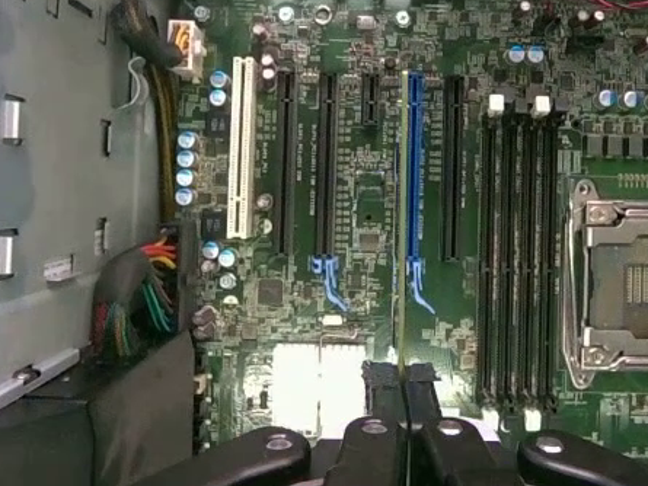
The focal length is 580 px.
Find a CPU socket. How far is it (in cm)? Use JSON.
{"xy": [639, 296], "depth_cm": 28.5}
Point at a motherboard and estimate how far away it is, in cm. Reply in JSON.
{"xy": [529, 191], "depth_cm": 28.5}
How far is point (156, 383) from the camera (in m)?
0.214
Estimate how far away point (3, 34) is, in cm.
15.9
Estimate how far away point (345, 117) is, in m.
0.287
